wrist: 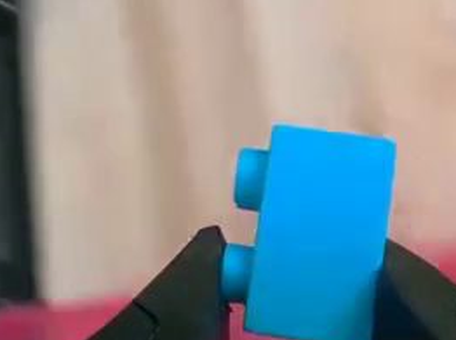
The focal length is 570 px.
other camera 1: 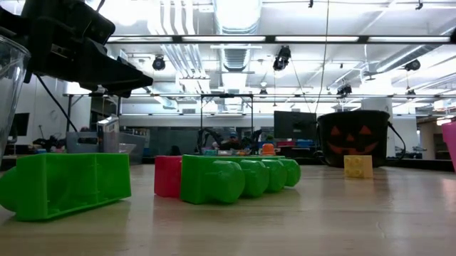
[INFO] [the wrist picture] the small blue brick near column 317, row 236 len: 3.4 centimetres
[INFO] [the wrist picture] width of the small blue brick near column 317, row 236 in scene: 2.1 centimetres
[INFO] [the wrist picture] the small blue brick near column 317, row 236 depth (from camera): 9.1 centimetres
